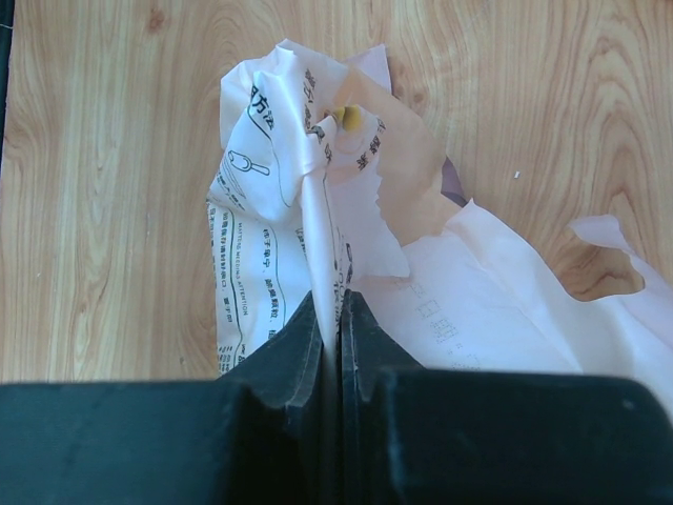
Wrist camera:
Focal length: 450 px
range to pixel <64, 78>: 12 inches
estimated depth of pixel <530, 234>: 9 inches
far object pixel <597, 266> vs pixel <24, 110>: Pixel <24, 110>
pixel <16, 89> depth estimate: 12 inches
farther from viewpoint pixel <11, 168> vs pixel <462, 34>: Pixel <11, 168>
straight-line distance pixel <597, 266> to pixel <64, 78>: 13 inches
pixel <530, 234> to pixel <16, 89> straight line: 14 inches
